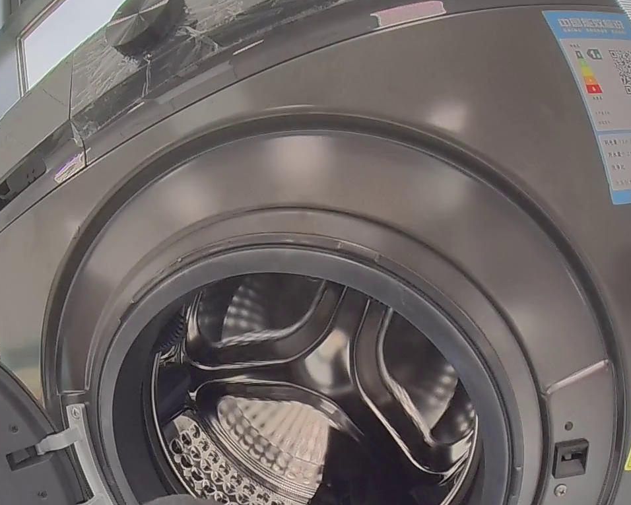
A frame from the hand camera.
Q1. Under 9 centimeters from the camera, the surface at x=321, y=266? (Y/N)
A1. N

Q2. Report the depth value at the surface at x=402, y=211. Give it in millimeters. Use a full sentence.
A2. The surface at x=402, y=211 sits 192 millimeters from the camera.

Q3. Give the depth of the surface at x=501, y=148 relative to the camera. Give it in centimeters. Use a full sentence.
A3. In this image, the depth of the surface at x=501, y=148 is roughly 17.6 centimeters.

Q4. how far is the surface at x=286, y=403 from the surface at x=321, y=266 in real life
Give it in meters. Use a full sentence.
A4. The segment joining the surface at x=321, y=266 and the surface at x=286, y=403 has a length of 0.373 meters.

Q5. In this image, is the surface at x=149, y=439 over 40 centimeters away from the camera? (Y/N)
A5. N

